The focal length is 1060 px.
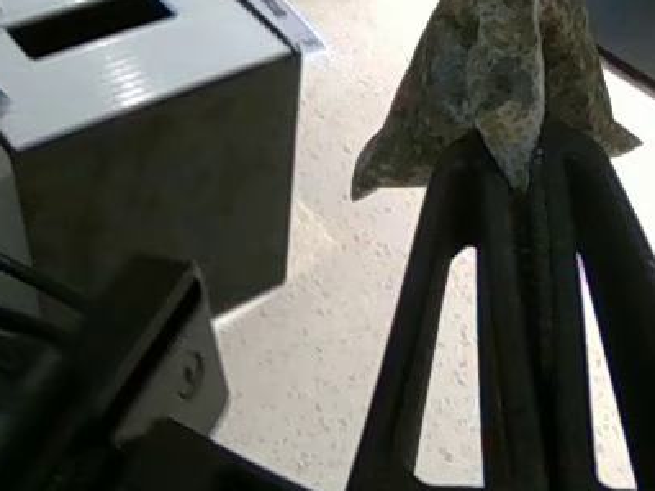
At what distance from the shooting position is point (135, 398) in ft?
0.758

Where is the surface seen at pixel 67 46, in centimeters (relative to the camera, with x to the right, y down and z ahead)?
(-11.6, -9.0, 48.3)

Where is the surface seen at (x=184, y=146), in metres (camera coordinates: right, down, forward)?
(-0.059, -0.042, 0.449)

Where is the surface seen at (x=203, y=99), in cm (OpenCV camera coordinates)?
(-5.0, -6.1, 44.0)

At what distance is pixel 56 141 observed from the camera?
1.335 feet

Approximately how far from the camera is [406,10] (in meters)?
0.747

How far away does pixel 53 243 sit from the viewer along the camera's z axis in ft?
1.429

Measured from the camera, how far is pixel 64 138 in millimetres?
408

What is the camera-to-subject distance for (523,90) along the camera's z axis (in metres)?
0.101

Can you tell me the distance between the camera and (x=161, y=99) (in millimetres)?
427

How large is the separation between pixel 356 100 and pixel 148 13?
205 mm

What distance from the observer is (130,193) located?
0.446m

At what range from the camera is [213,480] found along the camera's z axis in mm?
217
